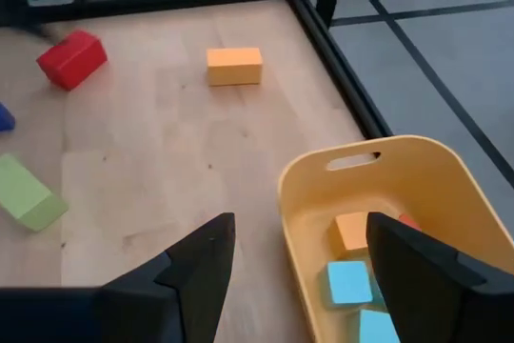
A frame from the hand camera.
Identify whether the light-blue cube at (346, 272) is left or right of the gripper in the image.
right

what in-plane offset gets the end effector aligned with the orange cube at (234, 63) in the wrist cam view
In millimetres, please.
50 to the left and 50 up

how far in front of the tool tip is the red cube at (75, 57), along the approach
In millimetres, please. Digits only.
249

After going 260mm forward, am I still short of the yellow tray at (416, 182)? Write 1 for yes and 0 for no.
0

Is the red cube at (75, 57) leftward or rightward of the gripper?
left

